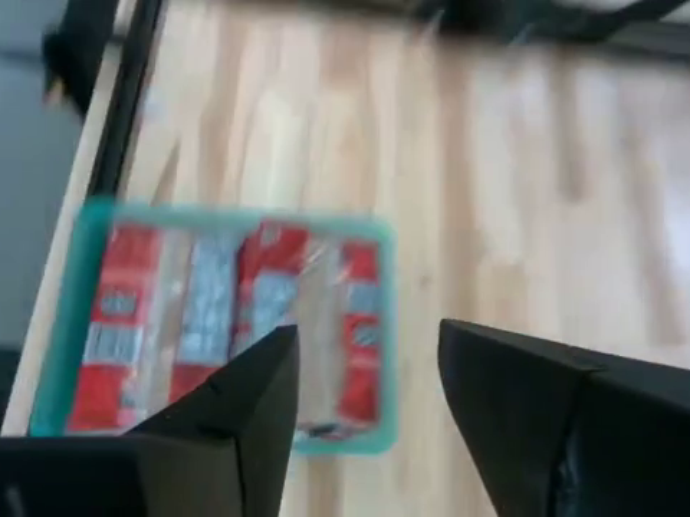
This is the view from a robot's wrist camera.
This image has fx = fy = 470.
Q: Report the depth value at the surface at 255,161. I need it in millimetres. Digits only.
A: 433
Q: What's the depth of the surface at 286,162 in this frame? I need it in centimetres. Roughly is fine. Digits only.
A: 44
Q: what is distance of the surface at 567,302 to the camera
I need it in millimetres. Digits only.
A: 442
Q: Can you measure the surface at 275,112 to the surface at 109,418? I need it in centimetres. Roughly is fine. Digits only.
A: 31
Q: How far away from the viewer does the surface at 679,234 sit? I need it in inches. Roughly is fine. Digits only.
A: 19
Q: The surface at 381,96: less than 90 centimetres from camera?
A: Yes
